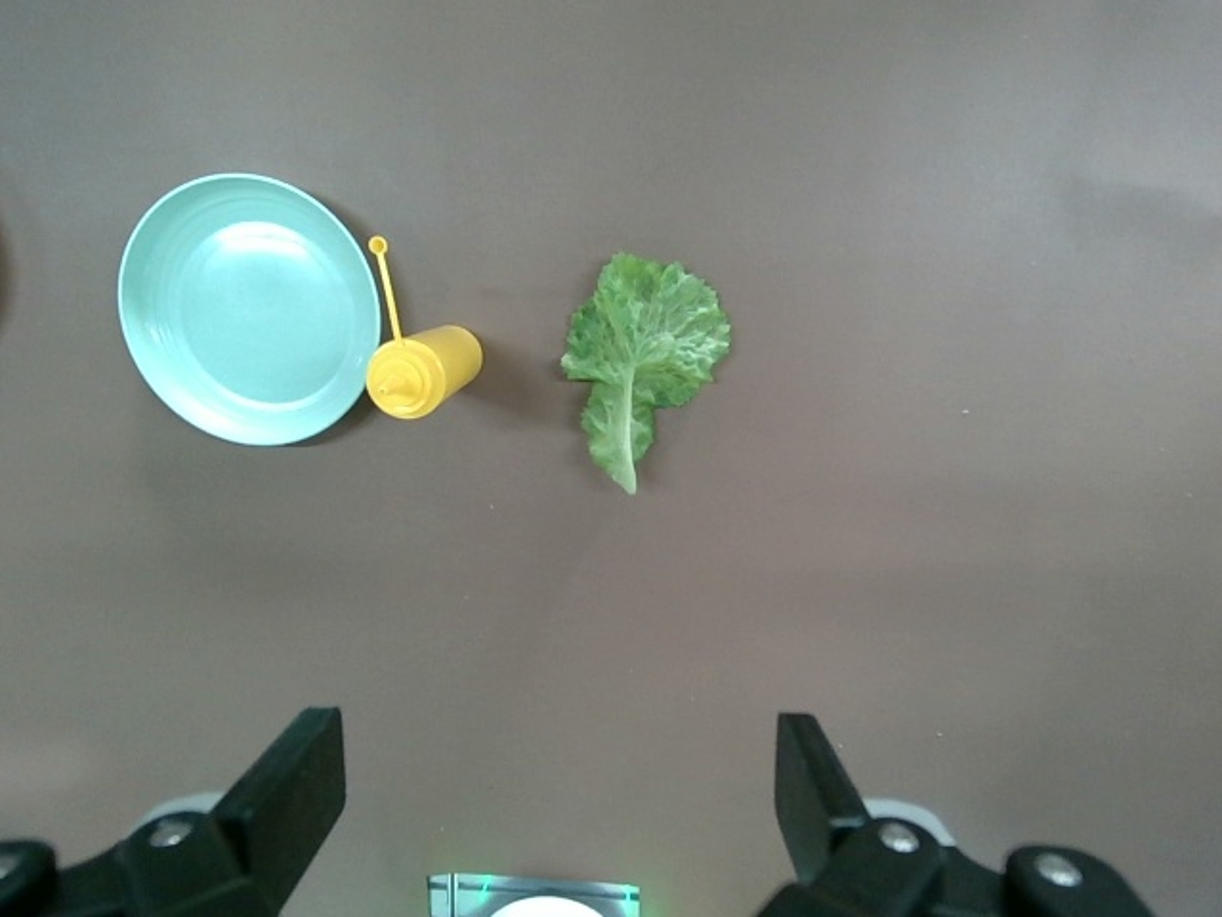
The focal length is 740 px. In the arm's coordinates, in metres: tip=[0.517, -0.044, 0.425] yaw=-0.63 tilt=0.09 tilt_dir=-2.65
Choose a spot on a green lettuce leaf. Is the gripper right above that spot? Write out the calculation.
Green lettuce leaf: pixel (652, 333)
Going straight down, the gripper lands at: (617, 435)
Offset right in the picture ~ 0.026 m
Offset up in the picture ~ 0.075 m
Picture right, in the arm's axes = (cos(yaw), sin(yaw)) = (cos(-0.63), sin(-0.63)) = (0.808, -0.589)
Picture up, in the arm's axes = (-sin(yaw), cos(yaw)) = (0.589, 0.808)
Move = offset right * picture right + offset up * picture up = 0.026 * (0.808, -0.589) + 0.075 * (0.589, 0.808) = (0.065, 0.045) m
Target = tip + move = (0.517, -0.044) + (0.065, 0.045) = (0.582, 0.001) m
Length of the move = sqrt(0.065**2 + 0.045**2) = 0.079 m
Lined up (within 0.02 m)? 0.079 >= 0.02, so no
